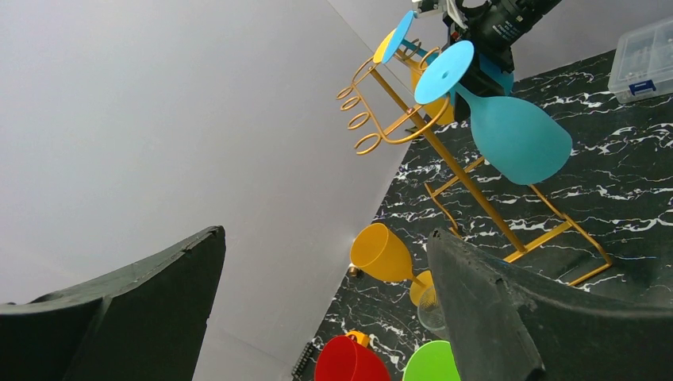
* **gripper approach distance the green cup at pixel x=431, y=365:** 1.4 cm
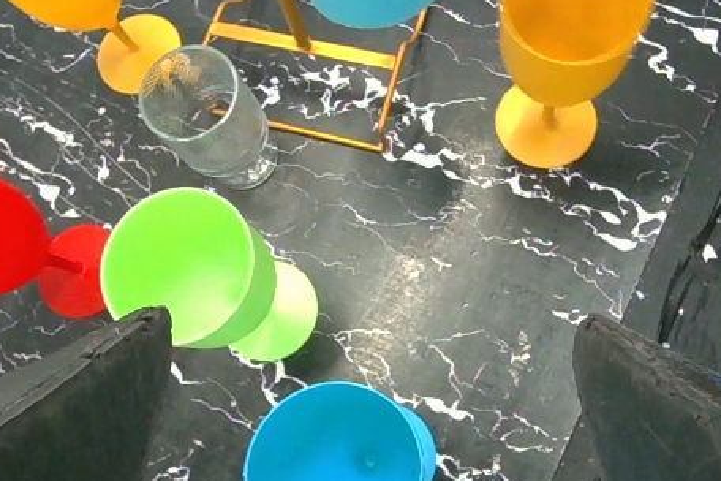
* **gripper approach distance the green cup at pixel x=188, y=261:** 16.8 cm
